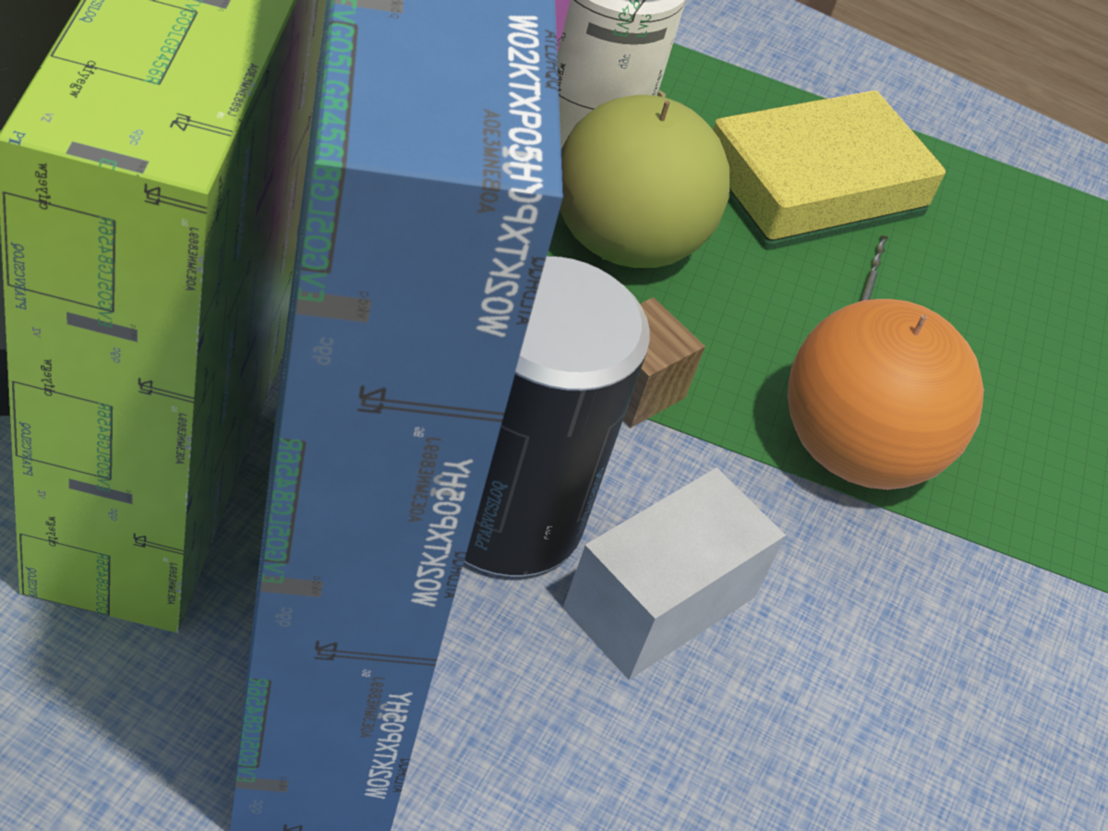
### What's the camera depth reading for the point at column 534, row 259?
40 cm.

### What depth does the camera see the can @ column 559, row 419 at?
62 cm.

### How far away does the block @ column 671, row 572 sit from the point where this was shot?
66 cm.

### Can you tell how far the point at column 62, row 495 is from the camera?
60 cm.

